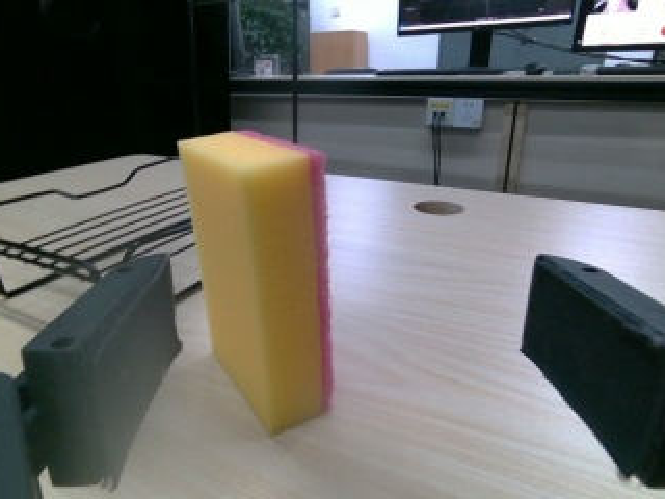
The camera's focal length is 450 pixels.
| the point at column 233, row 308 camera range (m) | 0.176 |
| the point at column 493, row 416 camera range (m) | 0.190 |
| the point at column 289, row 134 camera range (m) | 1.573 |
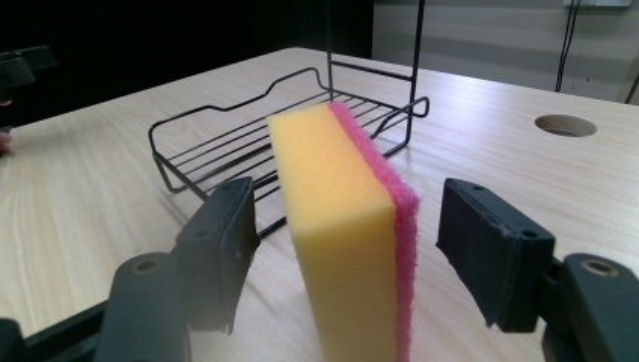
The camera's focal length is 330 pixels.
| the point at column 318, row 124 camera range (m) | 0.114 |
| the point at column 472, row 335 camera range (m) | 0.157 |
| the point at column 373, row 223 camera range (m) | 0.076 |
